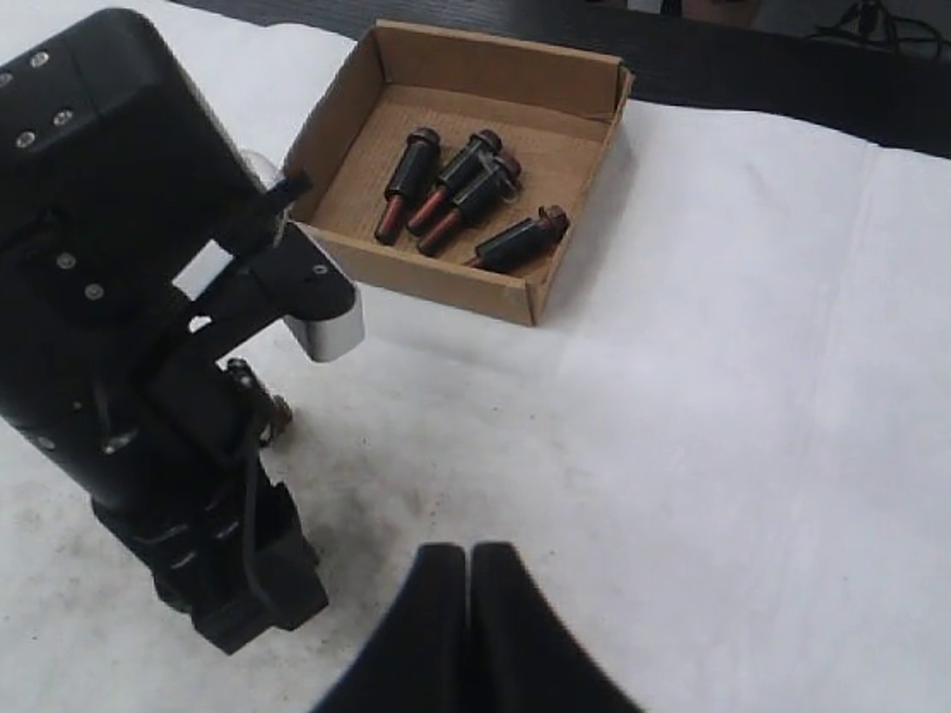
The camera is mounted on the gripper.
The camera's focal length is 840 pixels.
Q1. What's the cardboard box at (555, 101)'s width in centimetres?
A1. 16.0cm

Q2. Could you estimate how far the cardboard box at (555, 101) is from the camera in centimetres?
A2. 48.5cm

